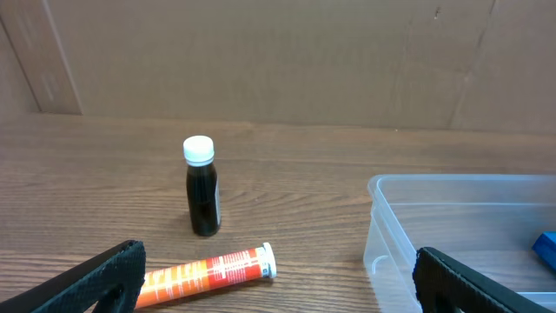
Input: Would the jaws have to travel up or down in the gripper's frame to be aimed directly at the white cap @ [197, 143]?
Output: To aim directly at the white cap @ [197, 143], the end effector must shift, in its own frame, down.
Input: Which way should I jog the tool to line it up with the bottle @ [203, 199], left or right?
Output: Relative to the gripper, the bottle @ [203, 199] is on the left.
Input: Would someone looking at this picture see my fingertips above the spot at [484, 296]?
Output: Yes.
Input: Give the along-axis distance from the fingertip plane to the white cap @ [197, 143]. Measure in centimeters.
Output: To be level with the white cap @ [197, 143], the gripper must still advance 19.1 centimeters.
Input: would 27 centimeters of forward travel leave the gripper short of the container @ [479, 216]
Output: no
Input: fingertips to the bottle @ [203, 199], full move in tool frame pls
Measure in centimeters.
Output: In the gripper frame, the offset from the fingertips to the bottle @ [203, 199] is 8.0 centimeters left, 9.9 centimeters down and 17.8 centimeters forward.
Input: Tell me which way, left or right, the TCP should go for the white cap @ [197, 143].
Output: The side of the gripper that the white cap @ [197, 143] is on is the left.
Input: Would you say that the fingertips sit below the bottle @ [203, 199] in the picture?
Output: Yes.
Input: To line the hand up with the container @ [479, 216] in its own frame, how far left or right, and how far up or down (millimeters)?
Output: To center the container @ [479, 216] on the tool axis, the gripper moves 209 millimeters right and 111 millimeters down.
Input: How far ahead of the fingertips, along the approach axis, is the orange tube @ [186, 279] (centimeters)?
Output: To be level with the orange tube @ [186, 279], the gripper must still advance 10.4 centimeters.
